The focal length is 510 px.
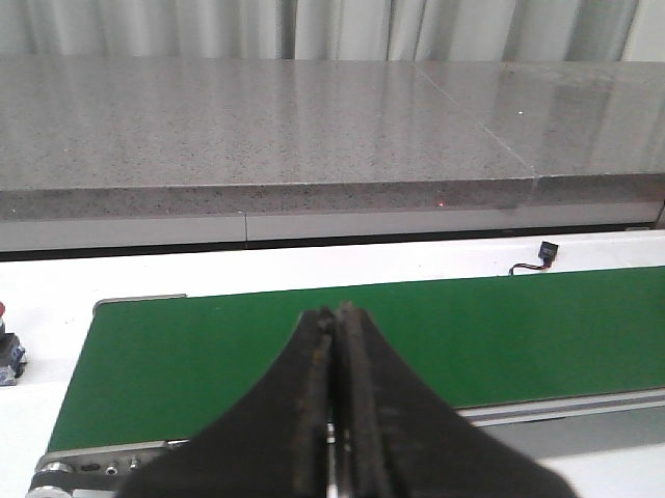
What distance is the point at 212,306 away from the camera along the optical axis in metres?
0.457

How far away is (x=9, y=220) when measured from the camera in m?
0.586

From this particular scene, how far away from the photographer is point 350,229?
0.674 meters

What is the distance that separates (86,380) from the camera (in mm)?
381

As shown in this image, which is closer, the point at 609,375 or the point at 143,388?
the point at 143,388

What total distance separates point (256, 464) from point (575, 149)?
0.788 metres

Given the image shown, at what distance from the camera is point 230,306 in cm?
45.8

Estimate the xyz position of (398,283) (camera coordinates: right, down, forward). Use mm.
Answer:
(63, 56, 494)

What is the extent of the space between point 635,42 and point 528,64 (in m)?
0.317

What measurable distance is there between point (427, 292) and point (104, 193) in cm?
37.8

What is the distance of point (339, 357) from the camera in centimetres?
10.2

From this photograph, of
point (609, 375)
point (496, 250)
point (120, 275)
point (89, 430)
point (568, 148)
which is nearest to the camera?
point (89, 430)

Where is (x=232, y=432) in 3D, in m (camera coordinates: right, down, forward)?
(-0.013, 0.026, 0.066)

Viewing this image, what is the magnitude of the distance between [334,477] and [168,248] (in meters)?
0.584

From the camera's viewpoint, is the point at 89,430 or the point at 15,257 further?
the point at 15,257

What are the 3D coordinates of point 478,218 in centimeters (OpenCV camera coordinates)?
(19.8, -1.0, 69.5)

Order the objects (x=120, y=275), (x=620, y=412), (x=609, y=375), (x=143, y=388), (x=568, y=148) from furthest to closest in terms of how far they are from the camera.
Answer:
(x=568, y=148) > (x=120, y=275) > (x=620, y=412) > (x=609, y=375) > (x=143, y=388)

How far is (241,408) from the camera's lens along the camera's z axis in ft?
0.240

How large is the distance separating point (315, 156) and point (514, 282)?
1.021 ft

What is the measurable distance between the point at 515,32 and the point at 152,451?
121.2 centimetres

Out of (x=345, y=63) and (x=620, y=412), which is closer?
(x=620, y=412)

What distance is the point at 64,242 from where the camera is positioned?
0.619m

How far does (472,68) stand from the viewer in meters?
1.144
